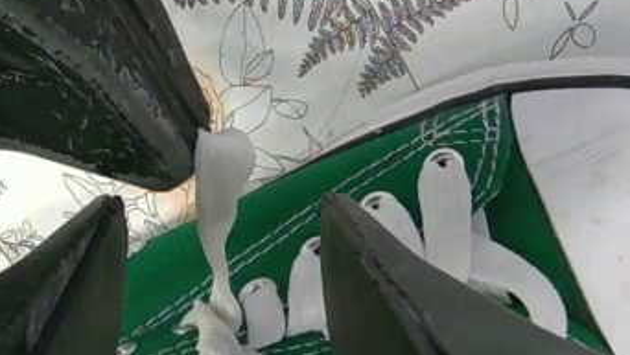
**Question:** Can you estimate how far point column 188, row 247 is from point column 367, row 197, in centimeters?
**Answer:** roughly 4.6 centimeters

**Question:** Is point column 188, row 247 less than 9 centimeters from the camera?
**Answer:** no

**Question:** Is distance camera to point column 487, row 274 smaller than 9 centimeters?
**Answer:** no

